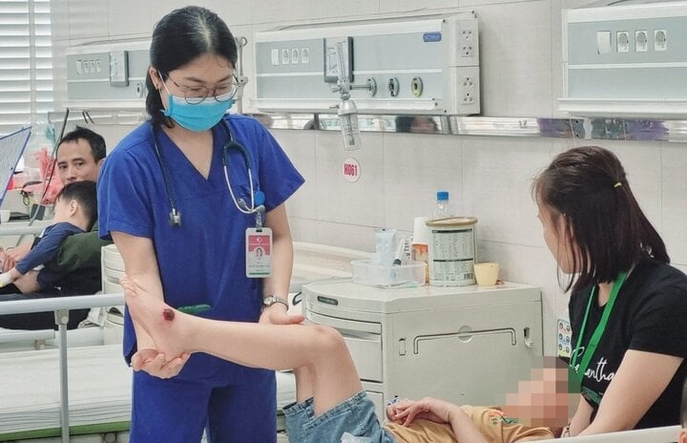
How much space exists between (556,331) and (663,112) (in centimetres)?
98

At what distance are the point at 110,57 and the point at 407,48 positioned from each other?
2.39 metres

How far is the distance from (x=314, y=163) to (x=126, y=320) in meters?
2.27

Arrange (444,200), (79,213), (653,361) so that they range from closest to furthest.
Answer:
(653,361) → (444,200) → (79,213)

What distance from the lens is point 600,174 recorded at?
2.54 metres

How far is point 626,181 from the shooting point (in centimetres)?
257

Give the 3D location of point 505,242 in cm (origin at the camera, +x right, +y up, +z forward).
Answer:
(58, -8, 396)

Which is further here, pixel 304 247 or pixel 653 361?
pixel 304 247

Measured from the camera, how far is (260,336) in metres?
2.47

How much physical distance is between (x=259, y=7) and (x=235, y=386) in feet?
9.27

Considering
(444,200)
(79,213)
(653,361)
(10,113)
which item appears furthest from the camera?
(10,113)

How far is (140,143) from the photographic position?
2.56 metres

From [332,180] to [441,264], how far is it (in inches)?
37.4

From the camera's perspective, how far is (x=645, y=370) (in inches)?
94.3

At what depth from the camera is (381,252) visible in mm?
4039

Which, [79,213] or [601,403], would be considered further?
[79,213]

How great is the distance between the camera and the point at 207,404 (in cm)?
264

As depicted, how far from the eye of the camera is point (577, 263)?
2.54 metres

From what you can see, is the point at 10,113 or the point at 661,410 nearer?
the point at 661,410

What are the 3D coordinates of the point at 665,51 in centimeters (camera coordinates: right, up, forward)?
(90, 48, 312)

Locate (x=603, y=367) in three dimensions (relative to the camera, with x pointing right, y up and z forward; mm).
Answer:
(598, -335, 2564)

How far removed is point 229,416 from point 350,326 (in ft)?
3.77

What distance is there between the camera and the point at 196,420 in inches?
102
